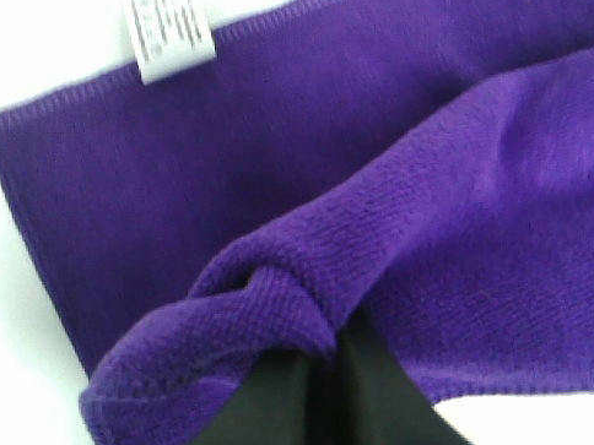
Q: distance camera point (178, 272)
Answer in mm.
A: Depth: 200 millimetres.
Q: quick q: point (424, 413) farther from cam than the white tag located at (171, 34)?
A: no
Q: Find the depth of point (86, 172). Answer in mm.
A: The depth is 197 millimetres.
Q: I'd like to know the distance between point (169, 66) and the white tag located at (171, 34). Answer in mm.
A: They're about 11 millimetres apart.
